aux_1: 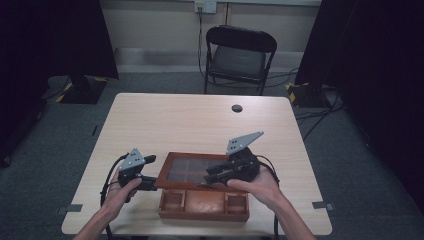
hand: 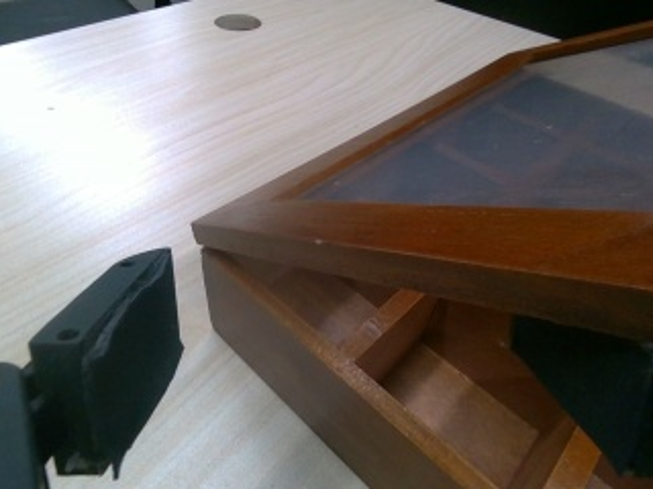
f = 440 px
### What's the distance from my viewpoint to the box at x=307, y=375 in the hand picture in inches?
About 5.8 inches

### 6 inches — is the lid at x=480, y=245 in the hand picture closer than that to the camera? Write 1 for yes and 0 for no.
1

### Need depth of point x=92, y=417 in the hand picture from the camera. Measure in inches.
About 2.5 inches

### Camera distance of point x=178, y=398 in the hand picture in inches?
About 6.9 inches

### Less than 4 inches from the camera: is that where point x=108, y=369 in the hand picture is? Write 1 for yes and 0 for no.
1

